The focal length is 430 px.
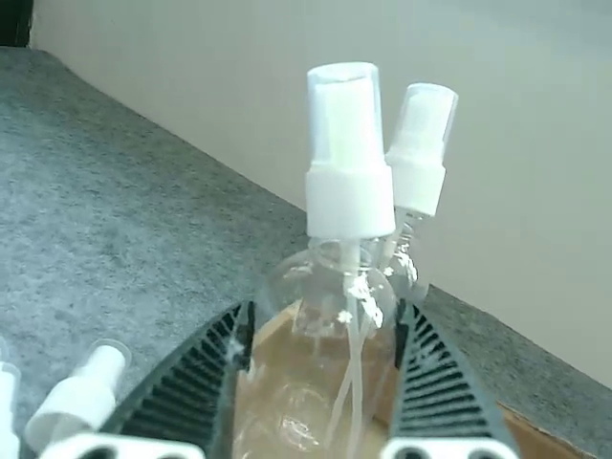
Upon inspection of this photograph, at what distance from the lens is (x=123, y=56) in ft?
1.58

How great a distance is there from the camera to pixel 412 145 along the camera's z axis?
0.14 meters

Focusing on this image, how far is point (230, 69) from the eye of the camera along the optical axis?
1.368 ft

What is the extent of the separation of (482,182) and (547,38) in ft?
0.34

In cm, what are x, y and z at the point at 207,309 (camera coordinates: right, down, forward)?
(-6.0, 4.3, 23.5)

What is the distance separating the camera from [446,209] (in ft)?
1.13

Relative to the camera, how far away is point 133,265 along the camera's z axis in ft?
0.81

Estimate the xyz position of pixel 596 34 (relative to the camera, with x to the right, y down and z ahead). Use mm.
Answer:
(180, -126, 277)

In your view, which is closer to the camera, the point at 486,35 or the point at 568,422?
the point at 568,422

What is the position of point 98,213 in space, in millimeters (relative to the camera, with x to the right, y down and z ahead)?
(-141, -11, 281)

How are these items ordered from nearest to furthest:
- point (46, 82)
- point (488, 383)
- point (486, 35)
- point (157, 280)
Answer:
1. point (157, 280)
2. point (488, 383)
3. point (486, 35)
4. point (46, 82)

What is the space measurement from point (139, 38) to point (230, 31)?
124 millimetres

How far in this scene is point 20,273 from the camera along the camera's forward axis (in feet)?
0.69

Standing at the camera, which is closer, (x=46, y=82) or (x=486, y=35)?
(x=486, y=35)

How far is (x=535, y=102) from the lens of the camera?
30.2 centimetres

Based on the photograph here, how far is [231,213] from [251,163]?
9.6cm

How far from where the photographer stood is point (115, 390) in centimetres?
16.0

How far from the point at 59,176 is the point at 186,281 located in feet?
0.45

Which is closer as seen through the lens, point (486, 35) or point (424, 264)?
point (486, 35)

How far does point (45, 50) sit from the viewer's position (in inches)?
21.43

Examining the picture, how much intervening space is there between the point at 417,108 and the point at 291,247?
20.3 centimetres

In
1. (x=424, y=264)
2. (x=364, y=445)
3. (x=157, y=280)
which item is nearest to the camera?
(x=364, y=445)

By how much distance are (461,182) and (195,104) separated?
278mm
